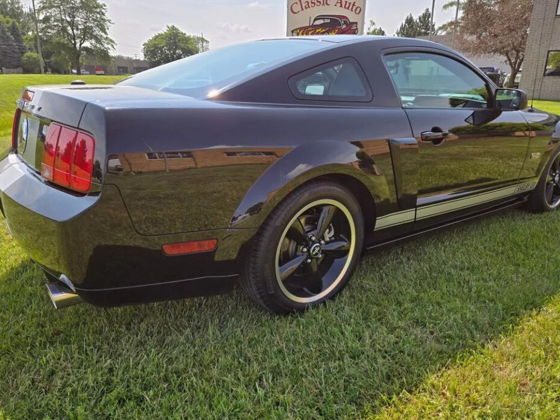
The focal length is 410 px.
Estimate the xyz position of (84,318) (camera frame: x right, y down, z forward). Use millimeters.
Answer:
(-981, 542, 2040)

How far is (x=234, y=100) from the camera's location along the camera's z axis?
1.82 m

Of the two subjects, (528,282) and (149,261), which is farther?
(528,282)

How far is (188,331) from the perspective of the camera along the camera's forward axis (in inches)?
77.0

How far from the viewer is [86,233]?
152 cm

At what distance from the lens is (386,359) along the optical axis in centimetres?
179

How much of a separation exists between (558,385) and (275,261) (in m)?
1.28

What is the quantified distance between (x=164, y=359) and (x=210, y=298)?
543mm

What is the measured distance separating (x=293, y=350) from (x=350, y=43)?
1.65 metres

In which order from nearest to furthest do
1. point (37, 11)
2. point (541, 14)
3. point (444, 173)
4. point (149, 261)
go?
point (149, 261), point (444, 173), point (541, 14), point (37, 11)

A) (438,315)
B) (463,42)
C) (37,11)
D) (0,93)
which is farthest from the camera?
(37,11)

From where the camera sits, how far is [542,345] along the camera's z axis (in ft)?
6.17

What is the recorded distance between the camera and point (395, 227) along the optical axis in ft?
7.99

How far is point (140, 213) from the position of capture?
156cm

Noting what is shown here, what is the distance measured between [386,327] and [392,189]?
29.7 inches

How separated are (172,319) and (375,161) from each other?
1.33 metres

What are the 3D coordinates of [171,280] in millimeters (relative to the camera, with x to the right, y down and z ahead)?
(-465, 301, 1733)

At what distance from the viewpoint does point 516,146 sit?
3.04 metres

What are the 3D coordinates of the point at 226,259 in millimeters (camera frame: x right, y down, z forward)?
(-236, 218, 1800)

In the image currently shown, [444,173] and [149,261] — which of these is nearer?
[149,261]

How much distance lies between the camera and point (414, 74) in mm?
2689

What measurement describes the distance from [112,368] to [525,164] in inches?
126

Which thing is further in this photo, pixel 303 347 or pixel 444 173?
pixel 444 173
